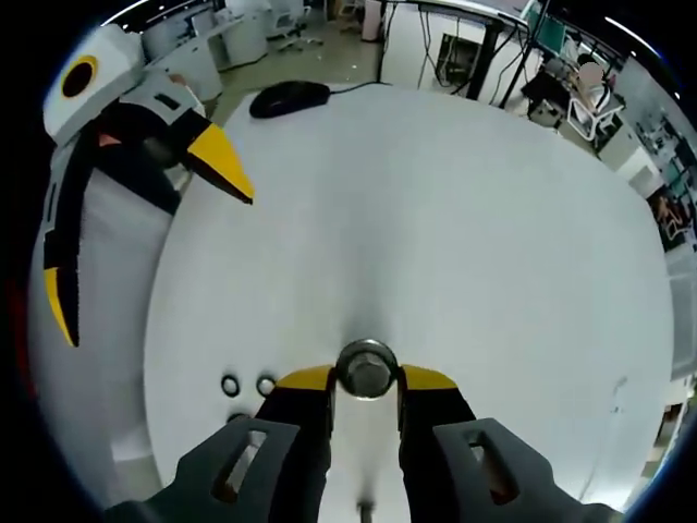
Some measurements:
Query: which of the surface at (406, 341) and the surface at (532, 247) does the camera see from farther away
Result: Farther: the surface at (532, 247)
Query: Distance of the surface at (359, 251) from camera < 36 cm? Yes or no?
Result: Yes.
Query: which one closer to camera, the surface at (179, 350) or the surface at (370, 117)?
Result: Should be the surface at (179, 350).
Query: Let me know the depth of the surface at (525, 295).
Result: 17.1 cm from the camera.
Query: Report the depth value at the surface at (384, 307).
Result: It's about 17.1 cm away.
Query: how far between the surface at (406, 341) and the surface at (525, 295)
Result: Around 12.1 cm.
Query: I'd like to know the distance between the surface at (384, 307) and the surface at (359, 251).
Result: It comes to 4.9 cm.
